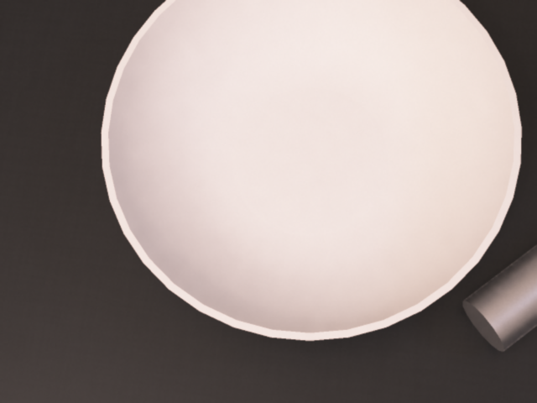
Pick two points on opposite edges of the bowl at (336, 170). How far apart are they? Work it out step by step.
Actual span ≈ 17.3 cm
Edge pixels: (103, 170), (518, 170)
Span in the image = 518 − 103 = 415 px
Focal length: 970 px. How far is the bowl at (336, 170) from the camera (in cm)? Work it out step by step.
Depth = focal length × actual span ÷ span in the image = 970 × 17.3 ÷ 415 = 40.4 cm
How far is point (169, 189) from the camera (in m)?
0.435
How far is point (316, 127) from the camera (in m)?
0.452
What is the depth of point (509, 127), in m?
0.408
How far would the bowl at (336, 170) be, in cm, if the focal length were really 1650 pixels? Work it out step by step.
Depth = focal length × actual span ÷ span in the image = 1650 × 17.3 ÷ 415 = 68.8 cm
